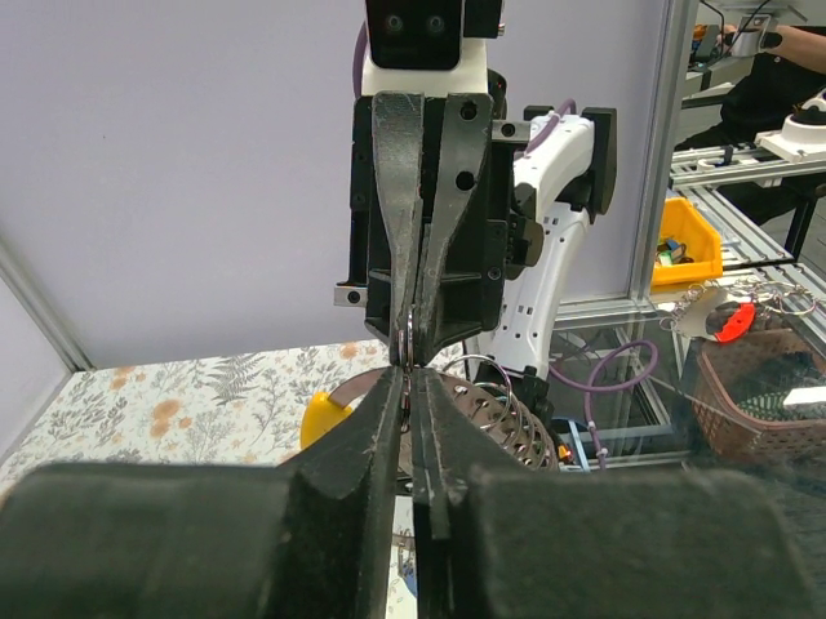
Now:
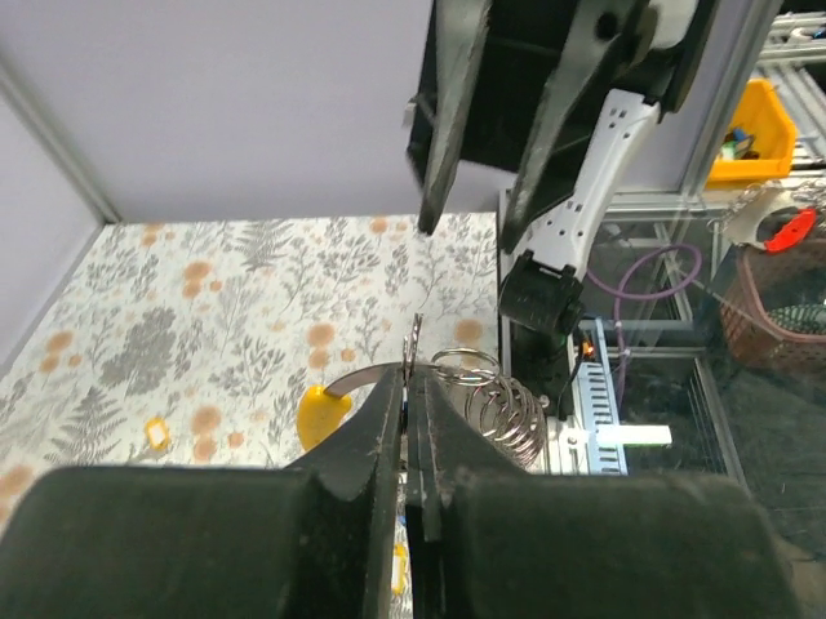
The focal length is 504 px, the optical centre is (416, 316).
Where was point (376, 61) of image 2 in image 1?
[337, 202]
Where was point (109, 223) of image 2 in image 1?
[78, 370]
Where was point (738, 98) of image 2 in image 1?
[661, 211]
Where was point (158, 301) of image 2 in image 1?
[123, 443]
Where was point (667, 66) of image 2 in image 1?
[585, 180]
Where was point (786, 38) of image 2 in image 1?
[694, 167]
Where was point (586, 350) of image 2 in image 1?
[564, 453]
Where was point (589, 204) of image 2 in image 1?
[538, 306]
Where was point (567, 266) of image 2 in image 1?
[527, 367]
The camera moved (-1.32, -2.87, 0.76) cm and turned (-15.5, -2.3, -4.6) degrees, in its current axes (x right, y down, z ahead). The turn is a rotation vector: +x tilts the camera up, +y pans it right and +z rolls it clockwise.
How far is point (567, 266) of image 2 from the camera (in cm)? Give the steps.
In image 1: (527, 367)
Lens distortion: small
With the camera's turn undone = (527, 367) rotated by (15.5, 2.3, 4.6) degrees = (550, 239)
Parallax in y = 239 - 266 = -27 px
Pixels from centre = 239 - 316 = -77 px
Depth = (focal length * move down - pixels from centre * move ahead) / parallax = (504 * (-2.87) - (-77) * 0.76) / (-27) = (-1446.48 - (-58.52)) / (-27) = -1387.96 / (-27) = 51.4 cm
